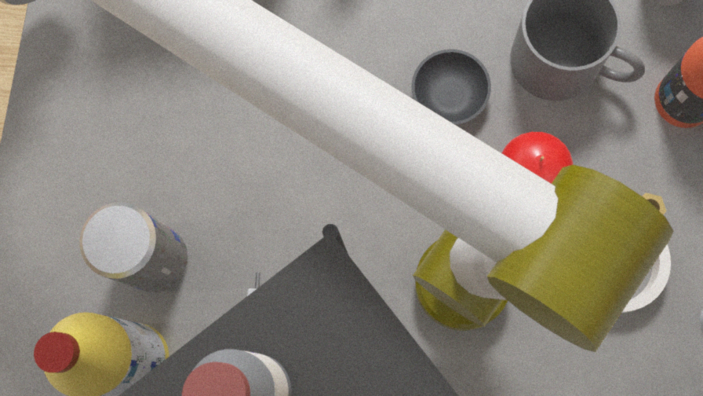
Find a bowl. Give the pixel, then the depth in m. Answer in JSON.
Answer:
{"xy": [452, 85], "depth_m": 0.866}

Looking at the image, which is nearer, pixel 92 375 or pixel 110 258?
pixel 92 375

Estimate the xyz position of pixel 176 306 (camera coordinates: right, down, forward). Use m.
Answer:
(-0.171, 0.106, 0.839)

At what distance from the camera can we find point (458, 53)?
33.60 inches

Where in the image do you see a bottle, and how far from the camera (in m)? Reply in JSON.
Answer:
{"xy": [98, 354], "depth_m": 0.671}

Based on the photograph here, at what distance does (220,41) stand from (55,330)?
0.32m

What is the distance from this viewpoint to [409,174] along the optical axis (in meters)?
0.46

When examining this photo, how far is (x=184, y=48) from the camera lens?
1.642 ft

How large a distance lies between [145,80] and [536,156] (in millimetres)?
404

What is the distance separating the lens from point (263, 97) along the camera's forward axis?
0.49 m

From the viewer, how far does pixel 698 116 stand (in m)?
0.81

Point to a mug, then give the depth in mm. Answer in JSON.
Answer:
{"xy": [569, 45], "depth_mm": 867}

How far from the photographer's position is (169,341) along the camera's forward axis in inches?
32.77

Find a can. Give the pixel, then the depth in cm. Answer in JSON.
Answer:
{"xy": [132, 247], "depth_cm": 72.8}

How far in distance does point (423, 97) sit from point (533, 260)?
445 mm

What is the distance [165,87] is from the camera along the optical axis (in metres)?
0.89

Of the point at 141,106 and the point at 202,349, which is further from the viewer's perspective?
the point at 141,106

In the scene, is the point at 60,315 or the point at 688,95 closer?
the point at 688,95

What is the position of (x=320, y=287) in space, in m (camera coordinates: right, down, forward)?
(-0.019, 0.054, 0.524)

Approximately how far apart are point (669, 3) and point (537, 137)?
0.708 feet

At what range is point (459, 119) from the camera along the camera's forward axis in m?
0.85
